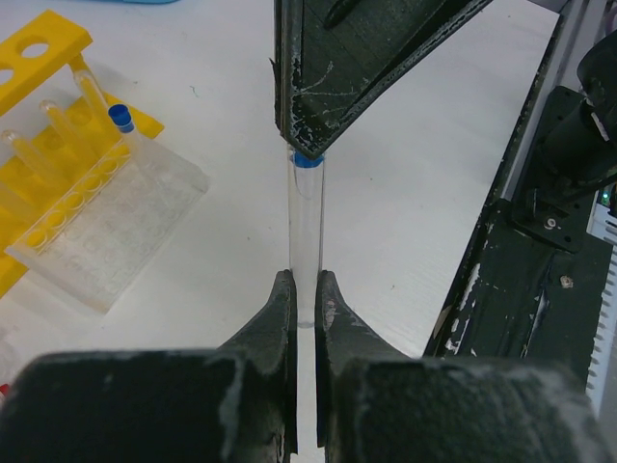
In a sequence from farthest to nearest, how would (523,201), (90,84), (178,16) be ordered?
(178,16) → (523,201) → (90,84)

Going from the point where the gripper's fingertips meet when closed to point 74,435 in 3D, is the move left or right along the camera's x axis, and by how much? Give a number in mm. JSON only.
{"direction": "left", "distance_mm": 17}

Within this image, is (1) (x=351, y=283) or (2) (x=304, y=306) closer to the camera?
(2) (x=304, y=306)

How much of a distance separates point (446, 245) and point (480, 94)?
0.645 ft

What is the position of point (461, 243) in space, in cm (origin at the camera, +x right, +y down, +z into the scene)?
(13.4, 1.2, 34.2)

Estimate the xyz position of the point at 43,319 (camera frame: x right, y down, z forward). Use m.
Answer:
(-0.205, 0.068, 0.282)

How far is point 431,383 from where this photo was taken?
3.2 centimetres

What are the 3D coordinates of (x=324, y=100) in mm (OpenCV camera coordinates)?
(3, -36, 105)

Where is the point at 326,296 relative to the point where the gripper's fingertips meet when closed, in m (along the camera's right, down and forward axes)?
(0.006, 0.001, -0.035)

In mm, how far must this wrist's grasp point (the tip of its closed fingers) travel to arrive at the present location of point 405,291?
190

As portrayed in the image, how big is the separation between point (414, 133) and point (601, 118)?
156 mm

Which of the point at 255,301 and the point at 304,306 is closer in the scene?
the point at 304,306

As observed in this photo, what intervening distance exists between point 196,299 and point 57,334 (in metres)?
0.103

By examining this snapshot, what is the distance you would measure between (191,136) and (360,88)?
291 mm

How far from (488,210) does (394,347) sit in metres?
0.323

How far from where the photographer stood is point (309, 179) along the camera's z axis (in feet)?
0.394

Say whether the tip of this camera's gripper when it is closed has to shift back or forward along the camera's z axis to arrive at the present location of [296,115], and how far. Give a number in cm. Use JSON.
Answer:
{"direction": "back", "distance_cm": 4.3}

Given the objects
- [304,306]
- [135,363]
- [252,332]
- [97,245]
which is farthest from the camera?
[97,245]

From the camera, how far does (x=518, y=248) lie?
34.3 cm

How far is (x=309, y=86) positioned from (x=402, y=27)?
0.028 metres

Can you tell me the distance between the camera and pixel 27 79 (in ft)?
0.852

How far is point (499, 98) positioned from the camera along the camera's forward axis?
419mm

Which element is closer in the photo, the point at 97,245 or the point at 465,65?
the point at 97,245

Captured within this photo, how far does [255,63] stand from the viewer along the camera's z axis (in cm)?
40.4

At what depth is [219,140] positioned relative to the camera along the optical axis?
0.361 m

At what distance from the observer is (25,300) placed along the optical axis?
0.286 meters

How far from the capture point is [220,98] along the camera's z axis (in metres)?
0.380
